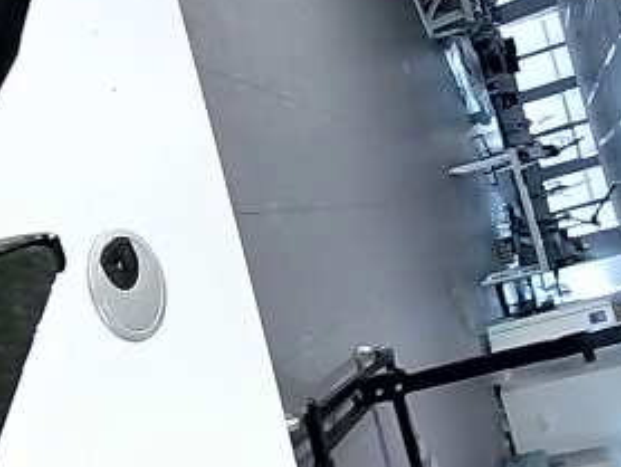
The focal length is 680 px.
Give an estimate of the distance between the surface at (27, 242) and the surface at (206, 262).
A. 14.7 cm
B. 31.3 cm
B
Give an estimate of the distance between the surface at (137, 5) and the surface at (99, 410).
A. 23.6 cm
B. 56.6 cm
C. 87.7 cm
D. 36.5 cm
A
Give an estimate of the distance between the surface at (126, 83) and the surface at (253, 329).
A. 32.6 cm
B. 63.9 cm
C. 16.7 cm
D. 8.5 cm
C
Where along the depth axis is the surface at (137, 5), counting from the camera?
A. 61.7 cm
B. 93.8 cm
C. 26.7 cm
D. 40.6 cm
D
